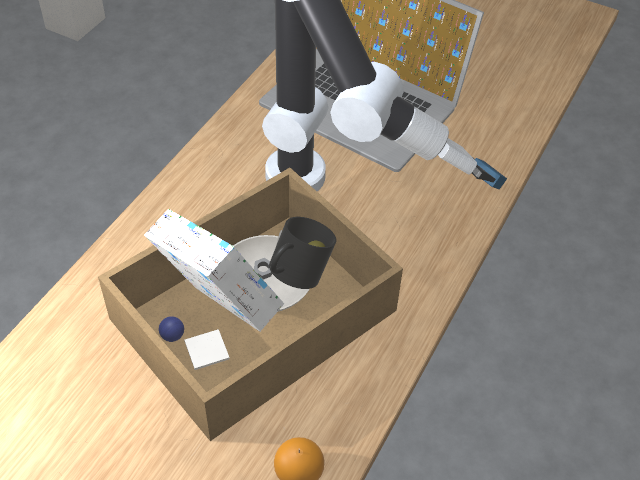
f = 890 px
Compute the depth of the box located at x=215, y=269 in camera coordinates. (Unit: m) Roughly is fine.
1.3 m
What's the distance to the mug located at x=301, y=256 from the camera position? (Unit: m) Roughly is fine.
1.5 m
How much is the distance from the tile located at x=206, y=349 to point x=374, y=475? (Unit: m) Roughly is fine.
0.8 m
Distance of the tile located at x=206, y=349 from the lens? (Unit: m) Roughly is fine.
1.5 m
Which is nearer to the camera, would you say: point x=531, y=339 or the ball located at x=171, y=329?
the ball located at x=171, y=329
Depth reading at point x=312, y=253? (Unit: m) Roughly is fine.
1.5 m
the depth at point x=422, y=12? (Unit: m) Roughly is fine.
1.8 m
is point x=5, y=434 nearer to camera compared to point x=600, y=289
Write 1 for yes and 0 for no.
1
